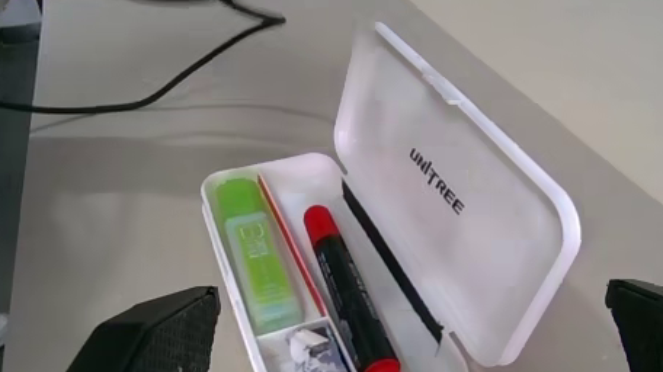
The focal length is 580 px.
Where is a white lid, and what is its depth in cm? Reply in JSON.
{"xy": [480, 227], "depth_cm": 24.8}
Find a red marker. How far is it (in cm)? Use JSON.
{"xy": [364, 334], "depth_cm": 26.0}
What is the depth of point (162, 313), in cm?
8.2
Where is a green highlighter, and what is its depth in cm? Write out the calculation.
Location: (274, 305)
Edges: (233, 262), (275, 248)
Size in pixels = √((275 − 233)² + (262 − 248)²) = 44 px
Actual size ≈ 2.3 cm
Distance from the camera = focal length × actual size / size in pixels = 580 × 2.3 / 44 = 30.3 cm
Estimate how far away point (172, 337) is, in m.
0.080
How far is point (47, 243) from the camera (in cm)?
32.0
